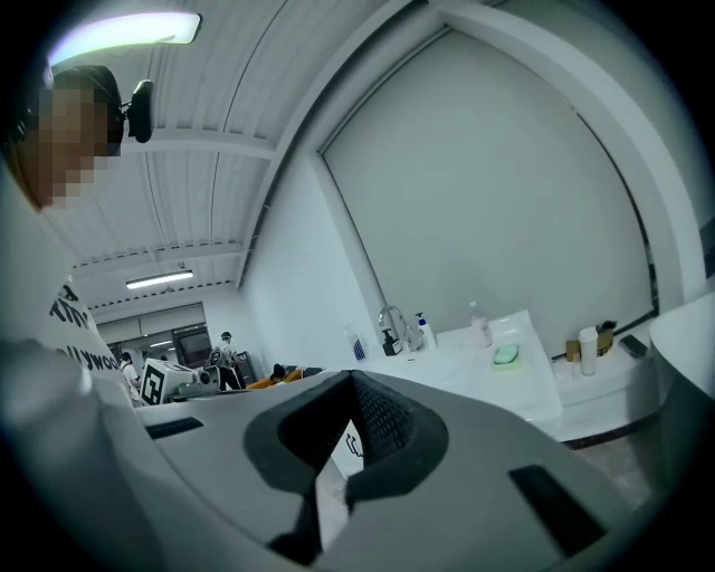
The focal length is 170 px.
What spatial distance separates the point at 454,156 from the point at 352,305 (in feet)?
3.542

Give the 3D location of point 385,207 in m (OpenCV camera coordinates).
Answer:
(0.206, -0.532, 1.044)

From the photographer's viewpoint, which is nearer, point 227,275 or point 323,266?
point 323,266

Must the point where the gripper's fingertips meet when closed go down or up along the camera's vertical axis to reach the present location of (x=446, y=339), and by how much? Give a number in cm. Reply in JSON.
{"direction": "down", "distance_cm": 17.9}

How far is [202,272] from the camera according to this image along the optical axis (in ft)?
9.354

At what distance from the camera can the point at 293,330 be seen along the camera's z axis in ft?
6.345

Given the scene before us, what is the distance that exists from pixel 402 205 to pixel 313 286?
3.133 feet

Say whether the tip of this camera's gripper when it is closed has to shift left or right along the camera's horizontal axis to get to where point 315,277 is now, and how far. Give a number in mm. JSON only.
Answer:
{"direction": "left", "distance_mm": 322}

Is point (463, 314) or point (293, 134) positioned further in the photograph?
point (293, 134)

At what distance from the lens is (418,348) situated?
762 millimetres

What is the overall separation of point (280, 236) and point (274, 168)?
73.7 centimetres

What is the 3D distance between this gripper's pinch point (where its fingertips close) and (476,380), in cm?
45.5

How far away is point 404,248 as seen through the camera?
1012 millimetres

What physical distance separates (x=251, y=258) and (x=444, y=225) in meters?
3.055

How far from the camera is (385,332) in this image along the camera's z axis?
2.831 feet

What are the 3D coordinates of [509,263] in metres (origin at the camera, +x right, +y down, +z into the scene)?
(0.740, -0.117, 0.635)

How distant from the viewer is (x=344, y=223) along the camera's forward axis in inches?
46.87

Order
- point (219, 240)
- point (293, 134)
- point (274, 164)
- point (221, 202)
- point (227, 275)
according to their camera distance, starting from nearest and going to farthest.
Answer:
1. point (293, 134)
2. point (274, 164)
3. point (221, 202)
4. point (219, 240)
5. point (227, 275)

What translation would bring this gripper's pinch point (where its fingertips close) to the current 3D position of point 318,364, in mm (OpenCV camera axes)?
(-362, 743, 1529)

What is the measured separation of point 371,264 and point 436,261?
1.519 ft

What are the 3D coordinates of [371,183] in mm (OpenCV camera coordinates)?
(118, -735, 1081)

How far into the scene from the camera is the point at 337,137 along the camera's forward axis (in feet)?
3.918

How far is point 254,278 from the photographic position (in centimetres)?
282.4

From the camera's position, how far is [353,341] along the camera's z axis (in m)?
0.987

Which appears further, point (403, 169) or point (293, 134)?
point (293, 134)

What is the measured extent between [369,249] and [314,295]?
623 mm

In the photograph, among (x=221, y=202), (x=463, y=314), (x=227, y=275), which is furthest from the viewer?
(x=227, y=275)
